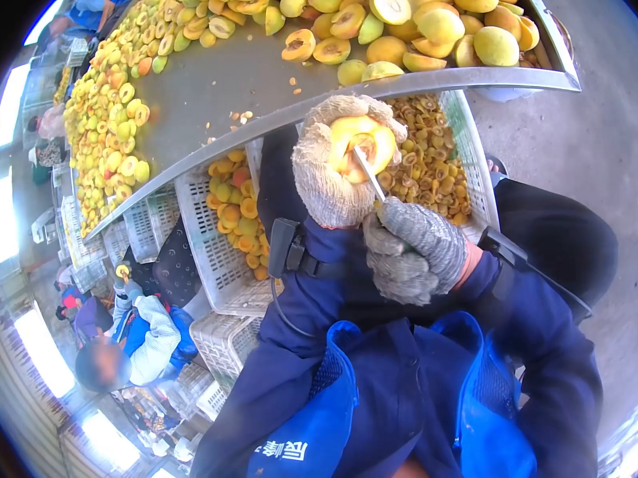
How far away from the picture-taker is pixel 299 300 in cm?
30.3

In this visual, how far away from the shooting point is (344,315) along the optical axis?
1.188ft

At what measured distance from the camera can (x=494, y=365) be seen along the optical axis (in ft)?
0.64

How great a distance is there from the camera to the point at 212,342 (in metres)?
0.80

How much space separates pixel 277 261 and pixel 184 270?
81.0 centimetres

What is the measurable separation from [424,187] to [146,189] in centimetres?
74.1

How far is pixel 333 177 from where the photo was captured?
0.705ft

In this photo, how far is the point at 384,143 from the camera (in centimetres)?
21.4

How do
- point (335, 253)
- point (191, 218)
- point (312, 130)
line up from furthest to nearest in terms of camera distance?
point (191, 218), point (335, 253), point (312, 130)

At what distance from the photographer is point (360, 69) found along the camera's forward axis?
0.29m

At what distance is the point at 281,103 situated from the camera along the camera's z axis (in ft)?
1.22

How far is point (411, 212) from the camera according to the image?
0.678 feet

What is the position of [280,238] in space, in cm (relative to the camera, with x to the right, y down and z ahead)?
(-4.6, 0.0, 29.3)

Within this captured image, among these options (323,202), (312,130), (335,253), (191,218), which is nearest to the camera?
(312,130)

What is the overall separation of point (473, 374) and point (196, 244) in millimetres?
843

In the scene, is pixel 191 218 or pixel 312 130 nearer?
pixel 312 130

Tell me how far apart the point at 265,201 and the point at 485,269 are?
0.41 m

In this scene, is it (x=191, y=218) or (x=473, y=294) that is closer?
(x=473, y=294)

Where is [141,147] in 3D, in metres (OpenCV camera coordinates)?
(-0.582, -0.297, 0.599)

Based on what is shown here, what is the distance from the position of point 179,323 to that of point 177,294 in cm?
14.7

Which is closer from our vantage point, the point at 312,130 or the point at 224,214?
the point at 312,130

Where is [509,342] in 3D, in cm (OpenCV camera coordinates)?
(23.7, 12.9, 21.8)

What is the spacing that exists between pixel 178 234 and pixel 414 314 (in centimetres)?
87.6
